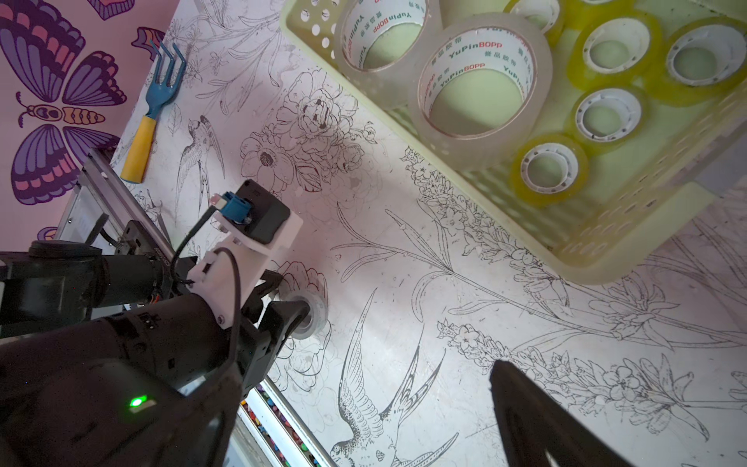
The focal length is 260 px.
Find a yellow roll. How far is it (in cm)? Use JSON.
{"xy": [634, 30], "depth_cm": 18.4}
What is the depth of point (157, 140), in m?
0.42
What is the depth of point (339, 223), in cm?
28.0
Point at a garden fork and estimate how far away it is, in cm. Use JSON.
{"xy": [162, 93], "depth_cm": 41.7}
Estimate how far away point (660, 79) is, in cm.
17.7
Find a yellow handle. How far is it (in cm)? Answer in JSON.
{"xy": [138, 154], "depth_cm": 41.5}
